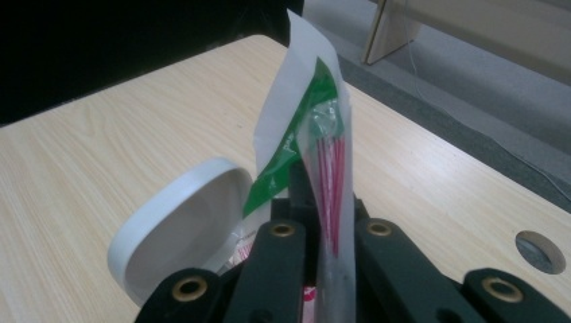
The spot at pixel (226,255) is 0.110 m above the table.
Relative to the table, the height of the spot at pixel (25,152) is 0.000 m.
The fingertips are 0.191 m off the table.
